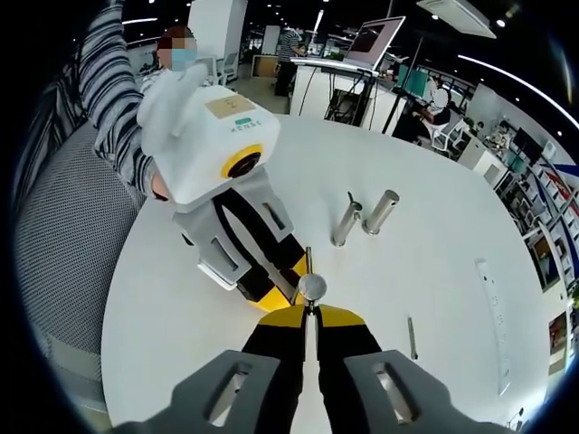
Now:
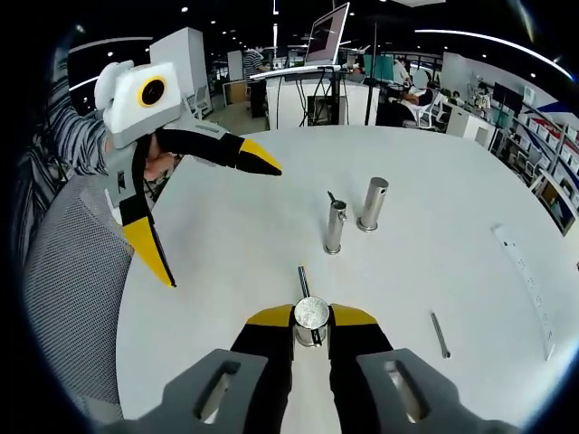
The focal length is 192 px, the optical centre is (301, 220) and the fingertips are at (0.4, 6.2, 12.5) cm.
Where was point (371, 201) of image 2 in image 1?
[380, 209]
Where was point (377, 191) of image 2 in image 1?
[388, 202]
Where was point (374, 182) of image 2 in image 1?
[387, 193]
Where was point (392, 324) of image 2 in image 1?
[374, 320]
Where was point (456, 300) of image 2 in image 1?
[431, 313]
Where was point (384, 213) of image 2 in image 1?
[388, 222]
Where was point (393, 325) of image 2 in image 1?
[374, 321]
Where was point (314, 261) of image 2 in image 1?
[320, 247]
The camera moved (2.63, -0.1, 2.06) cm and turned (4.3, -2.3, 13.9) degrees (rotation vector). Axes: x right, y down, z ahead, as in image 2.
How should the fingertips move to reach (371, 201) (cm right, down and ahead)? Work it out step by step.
Same point in image 1: (380, 209)
Lens distortion: too large to triangulate
Estimated depth: about 19.4 cm
Right of the camera: about 7.5 cm
Down from the camera: about -2.1 cm
Offset = (right, down, depth) - fingertips = (7.5, -2.1, 19.4) - (0.4, 6.2, 12.5) = (7.1, -8.3, 6.9) cm
Is that point where the fingertips would close? no
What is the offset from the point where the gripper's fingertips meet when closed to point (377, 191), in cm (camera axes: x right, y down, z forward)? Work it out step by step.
Same point in image 1: (388, 202)
Lens distortion: too large to triangulate
Estimated depth: about 18.2 cm
Right of the camera: about 7.7 cm
Down from the camera: about -3.0 cm
Offset = (right, down, depth) - fingertips = (7.7, -3.0, 18.2) - (0.4, 6.2, 12.5) = (7.3, -9.2, 5.7) cm
Is that point where the fingertips would close? no
